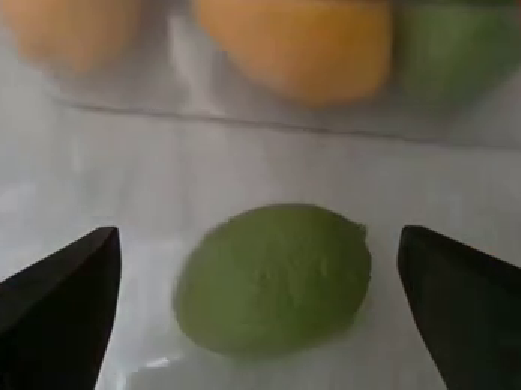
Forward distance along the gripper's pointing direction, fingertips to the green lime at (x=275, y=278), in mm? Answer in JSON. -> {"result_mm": 18}
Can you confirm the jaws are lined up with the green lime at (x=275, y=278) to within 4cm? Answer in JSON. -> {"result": true}
